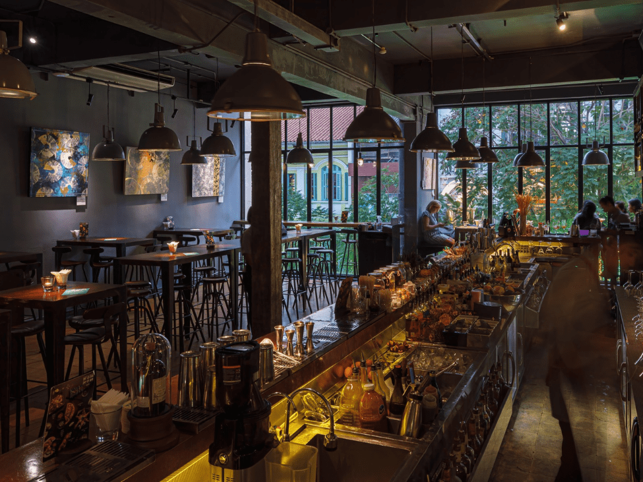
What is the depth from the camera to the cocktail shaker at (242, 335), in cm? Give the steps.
Edges: (232, 334), (251, 334)
Actual size across the view ≈ 7.7 cm
Size in the image = 251 - 232 = 19 px
Focal length ≈ 560 px
Depth = focal length · actual size / size in the image = 560 · 7.7 / 19 = 226.9 cm
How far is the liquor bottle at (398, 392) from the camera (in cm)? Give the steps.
Edges: (400, 365), (395, 415)
Actual size across the view ≈ 23.6 cm
Size in the image = √((400 - 395)² + (415 - 365)²) = 50 px
Depth = focal length · actual size / size in the image = 560 · 23.6 / 50 = 264.3 cm
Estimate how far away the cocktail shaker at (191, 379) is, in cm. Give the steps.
Edges: (191, 350), (190, 407)
Actual size across the view ≈ 20.7 cm
Size in the image = √((191 - 190)² + (407 - 350)²) = 57 px
Depth = focal length · actual size / size in the image = 560 · 20.7 / 57 = 203.4 cm
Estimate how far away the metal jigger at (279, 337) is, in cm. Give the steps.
Edges: (279, 324), (279, 352)
Actual size across the view ≈ 13.7 cm
Size in the image = 352 - 324 = 28 px
Depth = focal length · actual size / size in the image = 560 · 13.7 / 28 = 274.0 cm
